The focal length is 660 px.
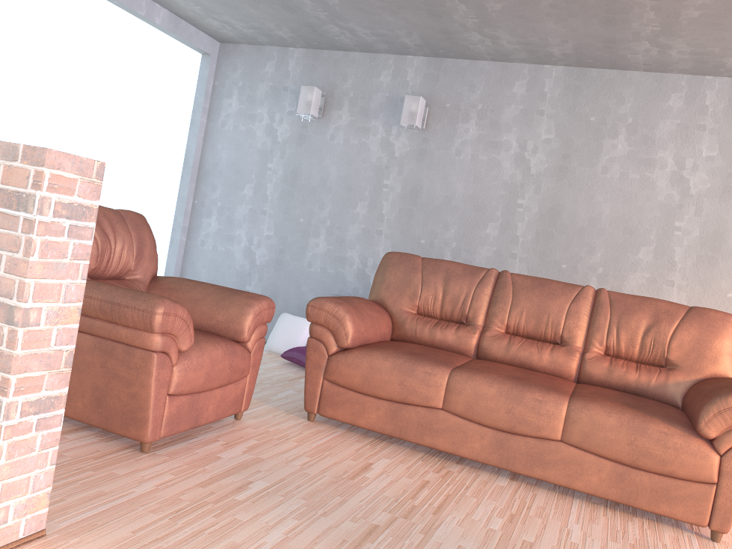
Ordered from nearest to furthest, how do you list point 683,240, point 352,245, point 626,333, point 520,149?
point 626,333 → point 683,240 → point 520,149 → point 352,245

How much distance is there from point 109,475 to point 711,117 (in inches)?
164

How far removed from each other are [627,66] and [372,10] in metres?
1.76

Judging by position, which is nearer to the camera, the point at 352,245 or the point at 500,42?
the point at 500,42

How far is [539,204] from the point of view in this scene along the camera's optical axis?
4768 millimetres

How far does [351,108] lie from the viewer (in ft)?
17.4

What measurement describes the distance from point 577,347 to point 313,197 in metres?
2.59

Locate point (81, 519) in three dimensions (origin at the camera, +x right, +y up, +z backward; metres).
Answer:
(-0.85, -0.73, -1.99)

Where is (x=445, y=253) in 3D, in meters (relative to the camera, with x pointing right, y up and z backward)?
(0.60, 0.16, -5.00)

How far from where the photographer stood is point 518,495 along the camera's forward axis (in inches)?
115

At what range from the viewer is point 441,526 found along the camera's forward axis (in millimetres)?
2432

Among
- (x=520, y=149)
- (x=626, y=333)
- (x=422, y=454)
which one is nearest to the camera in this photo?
(x=422, y=454)

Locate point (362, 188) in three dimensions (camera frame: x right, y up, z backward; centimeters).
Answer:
(-3, 68, -526)

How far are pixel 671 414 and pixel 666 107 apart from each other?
235 cm

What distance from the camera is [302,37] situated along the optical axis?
5159mm

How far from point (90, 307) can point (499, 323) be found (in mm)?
2213

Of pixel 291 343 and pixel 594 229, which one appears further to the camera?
pixel 291 343

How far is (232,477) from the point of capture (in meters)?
2.53

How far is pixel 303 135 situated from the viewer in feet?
17.9

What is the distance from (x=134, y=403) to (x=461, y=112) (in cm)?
338

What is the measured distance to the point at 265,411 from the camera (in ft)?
11.5

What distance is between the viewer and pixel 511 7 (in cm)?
384

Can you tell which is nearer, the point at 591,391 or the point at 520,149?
the point at 591,391
